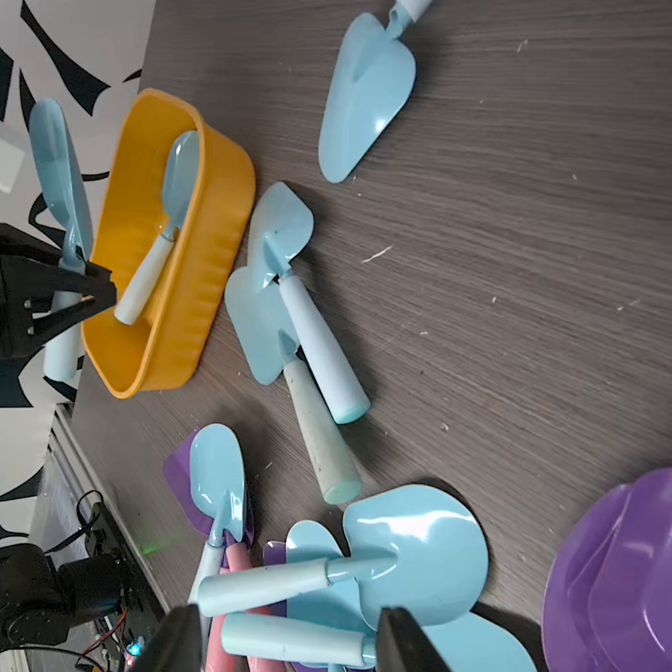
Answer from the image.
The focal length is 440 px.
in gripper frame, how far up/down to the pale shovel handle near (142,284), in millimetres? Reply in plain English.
The up/down offset of the pale shovel handle near (142,284) from the tool axis, in the gripper's own frame, is 37mm down.

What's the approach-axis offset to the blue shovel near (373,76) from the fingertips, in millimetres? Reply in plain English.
To be level with the blue shovel near (373,76), the gripper must still advance 247mm.

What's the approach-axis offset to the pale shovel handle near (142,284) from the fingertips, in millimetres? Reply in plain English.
To be level with the pale shovel handle near (142,284), the gripper must still advance 386mm.

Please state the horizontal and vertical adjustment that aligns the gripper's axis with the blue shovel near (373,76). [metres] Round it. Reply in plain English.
The in-plane displacement from the gripper axis to the blue shovel near (373,76) amounts to 0.04m to the right and 0.12m up.

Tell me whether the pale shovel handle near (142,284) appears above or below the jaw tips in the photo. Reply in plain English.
In the photo, the pale shovel handle near (142,284) is above the jaw tips.

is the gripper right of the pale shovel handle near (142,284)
yes

